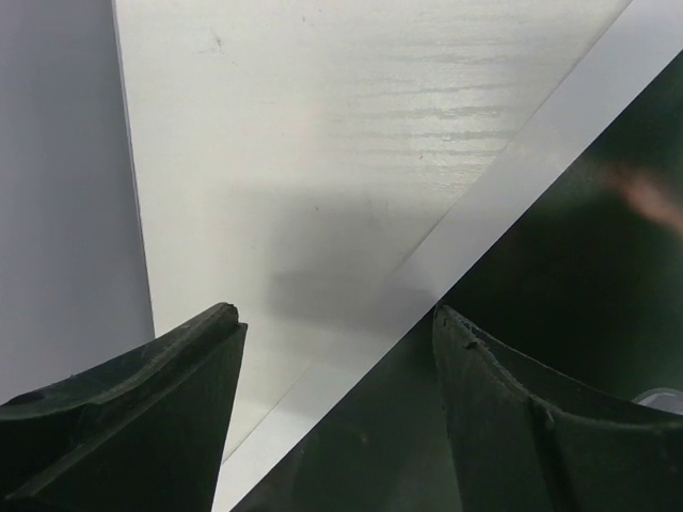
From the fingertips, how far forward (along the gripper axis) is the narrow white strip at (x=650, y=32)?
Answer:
1.2 inches
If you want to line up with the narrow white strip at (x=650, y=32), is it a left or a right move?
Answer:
right
